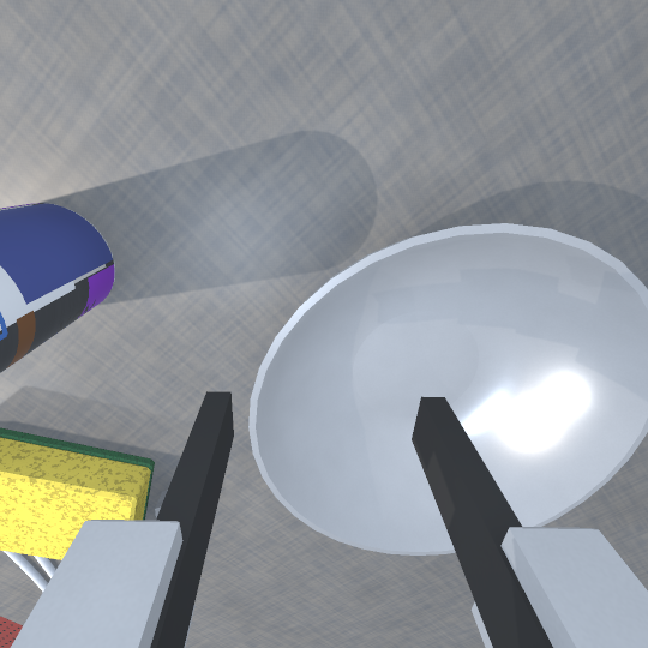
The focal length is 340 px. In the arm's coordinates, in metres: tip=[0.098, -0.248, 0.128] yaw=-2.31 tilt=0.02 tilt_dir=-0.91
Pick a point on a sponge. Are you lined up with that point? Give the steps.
Sponge: pixel (33, 490)
Where the gripper would land: (316, 335)
Error right in the picture ≈ -0.157 m
Error up in the picture ≈ -0.095 m
Picture right, in the arm's axes = (cos(yaw), sin(yaw)) = (cos(-2.31), sin(-2.31)) = (-0.674, -0.739)
Picture up, in the arm's axes = (-sin(yaw), cos(yaw)) = (0.739, -0.674)
Move = error right · picture right + error up · picture up = -0.157 · (-0.674, -0.739) + (-0.095) · (0.739, -0.674) = (0.036, 0.180) m
Target = tip + move = (0.098, -0.248) + (0.036, 0.180) = (0.134, -0.068) m
Length of the move = √(0.036² + 0.180²) = 0.184 m
Lined up (within 0.02 m)? 0.184 ≥ 0.02, so no
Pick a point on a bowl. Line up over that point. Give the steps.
Bowl: pixel (477, 340)
Where the gripper would land: (316, 335)
Error right in the picture ≈ 0.088 m
Error up in the picture ≈ -0.006 m
Picture right, in the arm's axes = (cos(yaw), sin(yaw)) = (cos(-2.31), sin(-2.31)) = (-0.674, -0.739)
Picture up, in the arm's axes = (-sin(yaw), cos(yaw)) = (0.739, -0.674)
Move = error right · picture right + error up · picture up = 0.088 · (-0.674, -0.739) + (-0.006) · (0.739, -0.674) = (-0.064, -0.061) m
Target = tip + move = (0.098, -0.248) + (-0.064, -0.061) = (0.034, -0.309) m
Length of the move = √((-0.064)² + (-0.061)²) = 0.088 m
Already lined up (within 0.02 m)? 0.088 ≥ 0.02, so no
